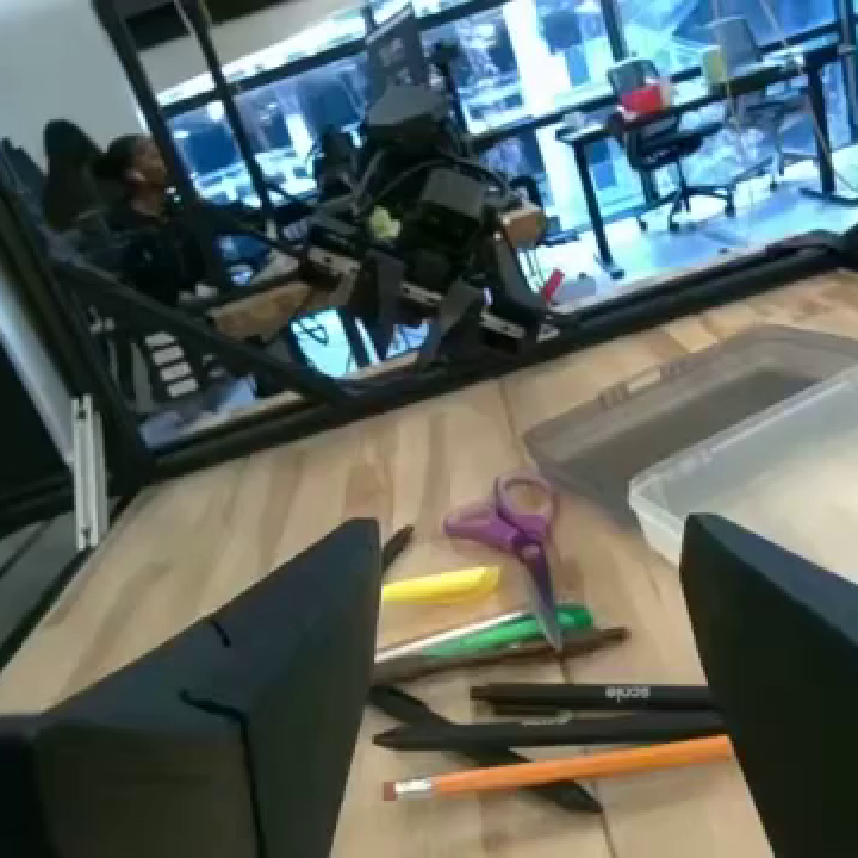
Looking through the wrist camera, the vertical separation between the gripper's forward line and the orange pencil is 152mm down.
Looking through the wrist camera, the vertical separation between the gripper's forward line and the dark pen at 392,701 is 187mm down.
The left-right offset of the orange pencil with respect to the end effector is 74mm right.
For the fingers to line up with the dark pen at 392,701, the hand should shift 49mm left.
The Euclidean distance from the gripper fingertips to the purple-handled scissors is 384mm.
